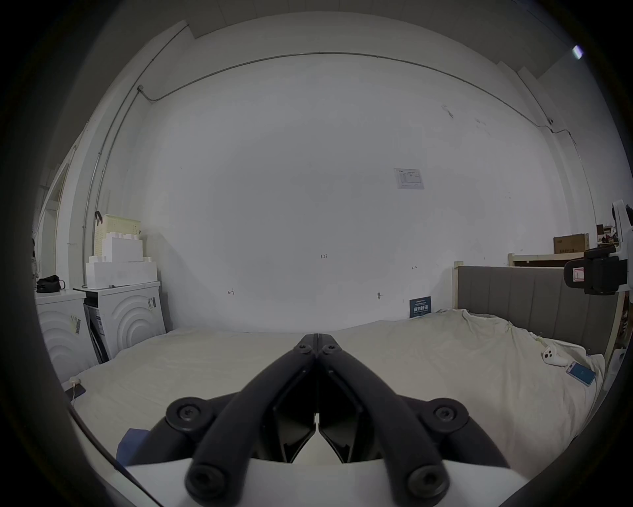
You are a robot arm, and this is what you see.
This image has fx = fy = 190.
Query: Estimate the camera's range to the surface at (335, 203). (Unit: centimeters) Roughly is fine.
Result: 118
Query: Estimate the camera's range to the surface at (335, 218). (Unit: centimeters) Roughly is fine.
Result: 117
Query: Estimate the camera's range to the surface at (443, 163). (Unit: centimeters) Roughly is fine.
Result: 118
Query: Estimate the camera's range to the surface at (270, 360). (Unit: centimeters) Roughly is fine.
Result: 71
